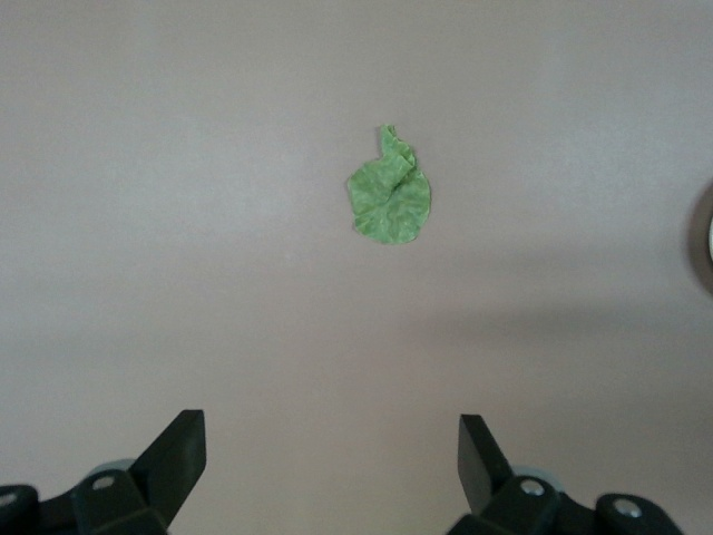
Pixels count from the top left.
Is the surface at column 192, row 276 less than 800 mm from the camera?
Answer: Yes.
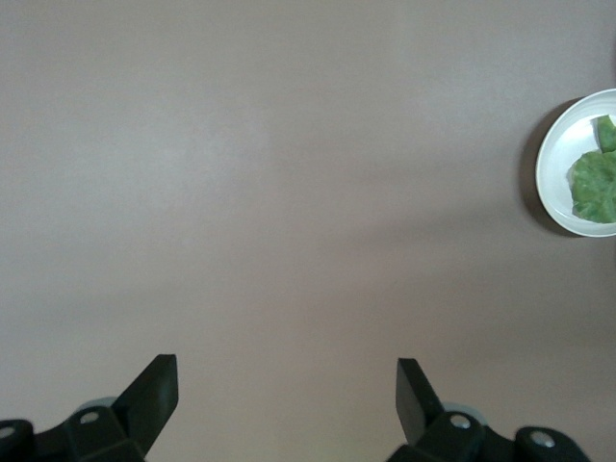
Is the surface at column 571, row 346 less than 400 mm from the camera?
Answer: No.
